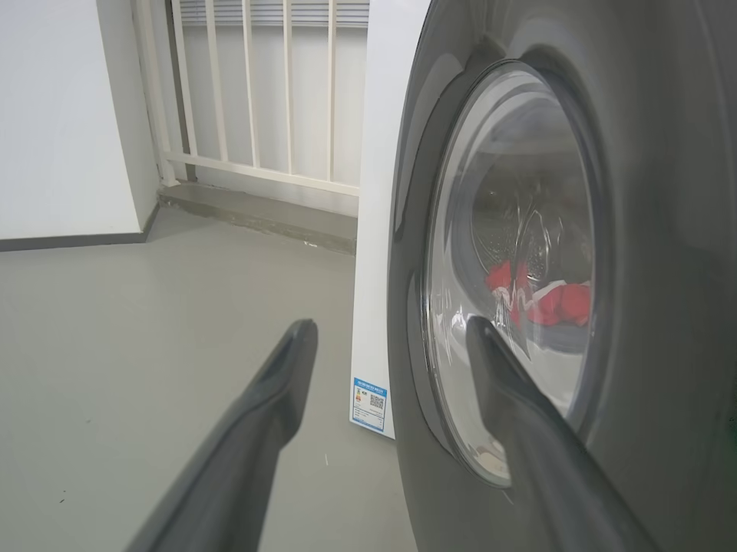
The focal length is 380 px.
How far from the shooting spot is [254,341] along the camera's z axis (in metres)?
0.95

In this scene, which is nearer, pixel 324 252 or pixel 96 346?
pixel 96 346

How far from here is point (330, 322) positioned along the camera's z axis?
1.02 meters

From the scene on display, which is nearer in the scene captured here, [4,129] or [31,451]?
[31,451]

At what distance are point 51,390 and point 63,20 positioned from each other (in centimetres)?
109.4

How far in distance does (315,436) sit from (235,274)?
0.70 meters

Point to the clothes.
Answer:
(544, 300)

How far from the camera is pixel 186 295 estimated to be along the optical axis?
1.14 m

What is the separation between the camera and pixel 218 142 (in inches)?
58.45

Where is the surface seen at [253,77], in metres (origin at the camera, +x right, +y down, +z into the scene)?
(-0.398, -0.687, 1.296)

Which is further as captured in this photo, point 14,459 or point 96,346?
point 96,346

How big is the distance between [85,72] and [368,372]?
4.337 feet

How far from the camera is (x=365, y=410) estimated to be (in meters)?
0.70

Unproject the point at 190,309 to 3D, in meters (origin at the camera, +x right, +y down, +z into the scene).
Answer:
(-0.491, 0.092, 1.069)

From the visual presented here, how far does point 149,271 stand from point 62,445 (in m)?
0.69

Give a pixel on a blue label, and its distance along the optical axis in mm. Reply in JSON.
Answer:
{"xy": [370, 403], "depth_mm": 682}

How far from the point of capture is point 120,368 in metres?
0.86

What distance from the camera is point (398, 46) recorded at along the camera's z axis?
0.42 m

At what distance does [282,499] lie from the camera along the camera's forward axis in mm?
603
